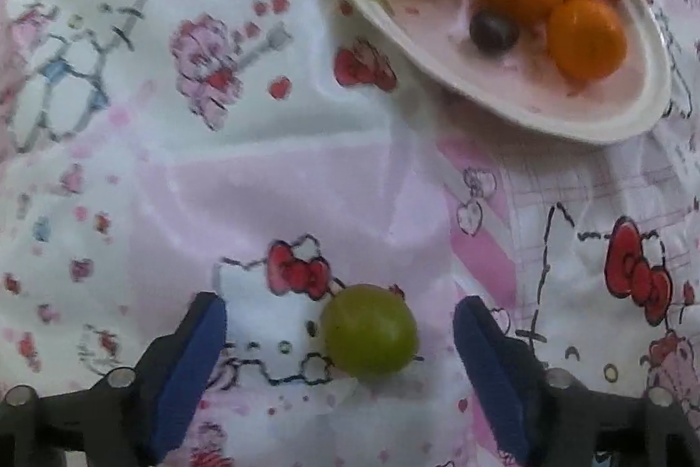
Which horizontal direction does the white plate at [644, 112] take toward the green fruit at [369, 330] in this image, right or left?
left
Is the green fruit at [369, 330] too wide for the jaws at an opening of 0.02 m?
yes
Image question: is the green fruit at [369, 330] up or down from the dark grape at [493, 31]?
down
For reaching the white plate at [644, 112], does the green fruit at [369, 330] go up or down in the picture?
up
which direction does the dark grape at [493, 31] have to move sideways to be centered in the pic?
left
